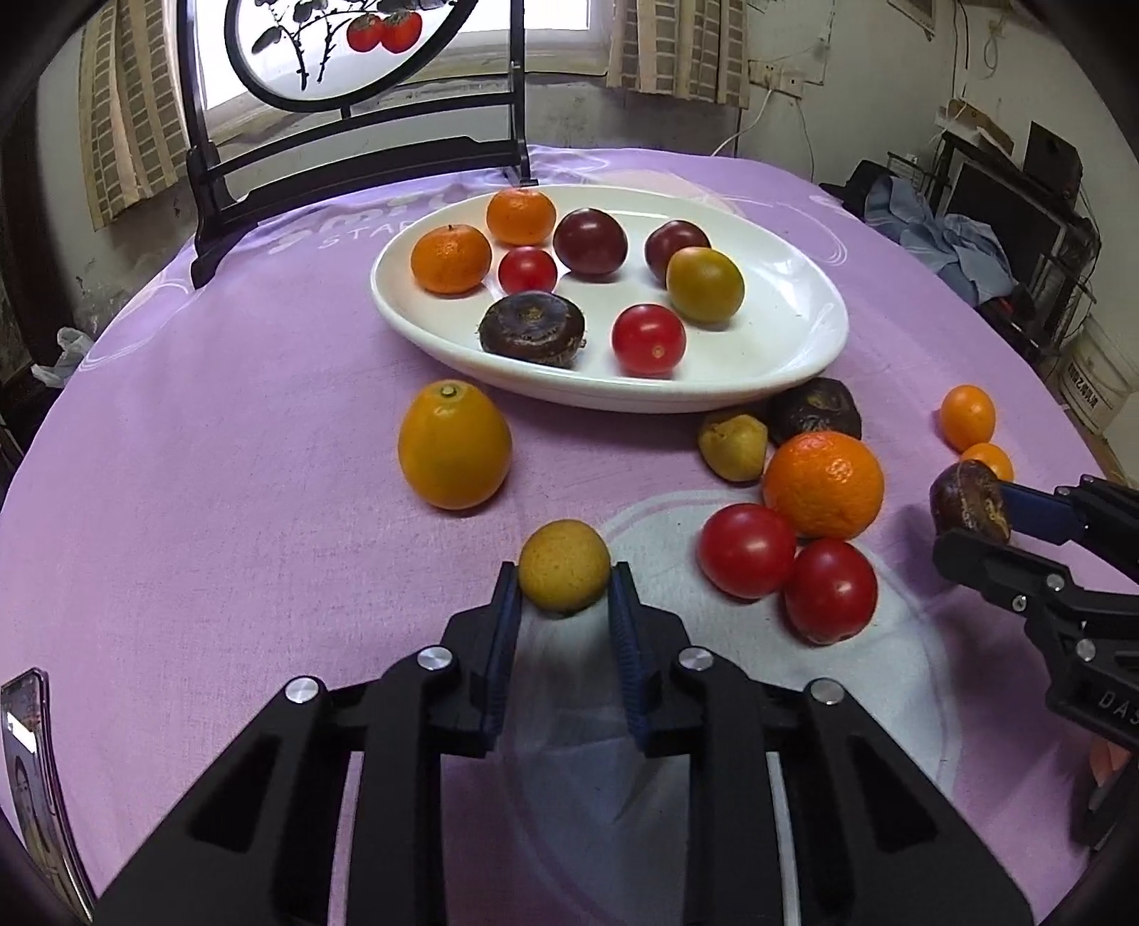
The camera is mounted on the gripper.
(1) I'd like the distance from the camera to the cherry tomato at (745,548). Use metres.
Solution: 0.117 metres, roughly.
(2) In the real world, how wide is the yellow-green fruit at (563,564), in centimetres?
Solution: My estimate is 2.4 centimetres.
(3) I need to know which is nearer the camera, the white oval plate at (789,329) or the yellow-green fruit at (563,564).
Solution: The yellow-green fruit, it seems.
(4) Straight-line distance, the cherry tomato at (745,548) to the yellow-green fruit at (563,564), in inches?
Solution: Close to 2.1 inches.
